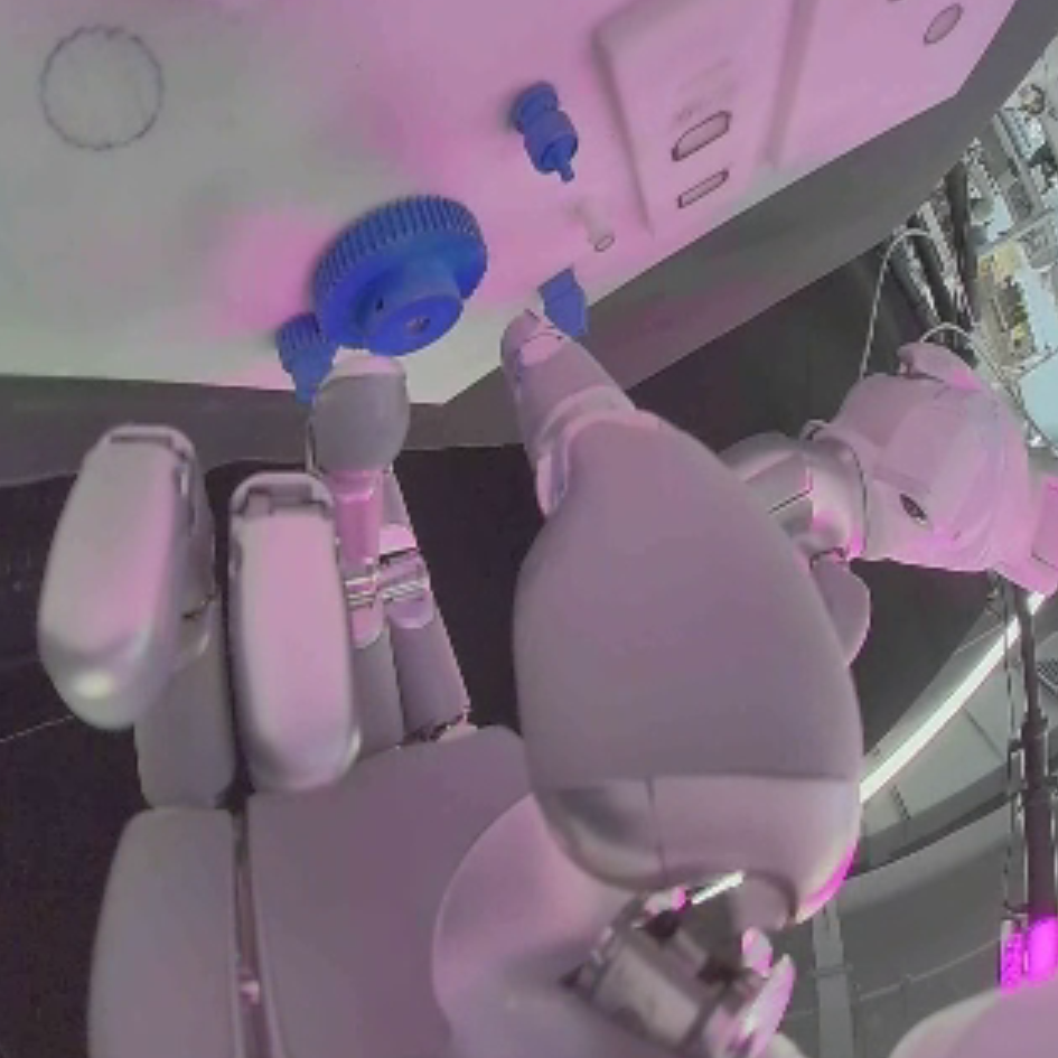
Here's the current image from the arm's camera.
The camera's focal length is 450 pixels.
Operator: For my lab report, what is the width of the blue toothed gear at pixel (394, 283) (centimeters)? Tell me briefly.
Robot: Around 5.6 cm, I'd say.
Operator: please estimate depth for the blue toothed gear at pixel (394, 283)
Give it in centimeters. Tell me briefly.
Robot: It's about 13.4 cm away.
